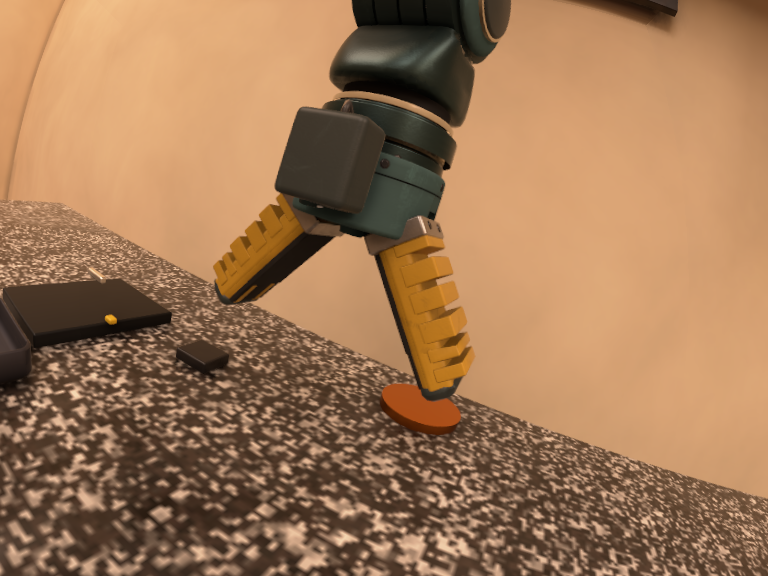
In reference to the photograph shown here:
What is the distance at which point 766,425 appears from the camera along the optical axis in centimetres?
41.8

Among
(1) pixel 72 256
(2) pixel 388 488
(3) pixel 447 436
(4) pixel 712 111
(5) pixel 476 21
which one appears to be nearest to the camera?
(5) pixel 476 21

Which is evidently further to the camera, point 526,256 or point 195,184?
point 195,184

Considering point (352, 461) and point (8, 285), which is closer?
point (352, 461)

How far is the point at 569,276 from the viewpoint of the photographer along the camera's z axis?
21.52 inches

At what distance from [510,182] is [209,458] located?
0.548m

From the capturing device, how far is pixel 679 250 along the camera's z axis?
1.570 feet

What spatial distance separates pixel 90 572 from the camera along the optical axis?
3.41 inches

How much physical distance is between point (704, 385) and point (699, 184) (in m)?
0.325

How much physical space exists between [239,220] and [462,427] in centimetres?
63.0

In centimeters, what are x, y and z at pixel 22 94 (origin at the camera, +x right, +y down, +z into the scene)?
(-195.4, -104.6, 125.1)

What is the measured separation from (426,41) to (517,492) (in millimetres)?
271

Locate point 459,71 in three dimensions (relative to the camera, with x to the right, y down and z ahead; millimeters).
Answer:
(35, -100, 157)

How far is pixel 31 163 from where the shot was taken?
48.44 inches

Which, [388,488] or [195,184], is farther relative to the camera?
[195,184]

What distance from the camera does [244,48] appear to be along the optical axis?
0.730 meters

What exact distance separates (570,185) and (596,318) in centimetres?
20.8

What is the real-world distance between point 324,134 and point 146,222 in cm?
95.6

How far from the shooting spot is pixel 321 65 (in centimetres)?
66.6

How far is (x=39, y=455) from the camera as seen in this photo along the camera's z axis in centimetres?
12.3

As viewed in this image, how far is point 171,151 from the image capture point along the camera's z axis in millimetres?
824

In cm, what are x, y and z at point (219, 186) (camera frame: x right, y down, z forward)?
(-35.6, -22.0, 76.9)

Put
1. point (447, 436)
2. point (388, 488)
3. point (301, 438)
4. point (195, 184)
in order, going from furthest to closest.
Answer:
1. point (195, 184)
2. point (447, 436)
3. point (301, 438)
4. point (388, 488)
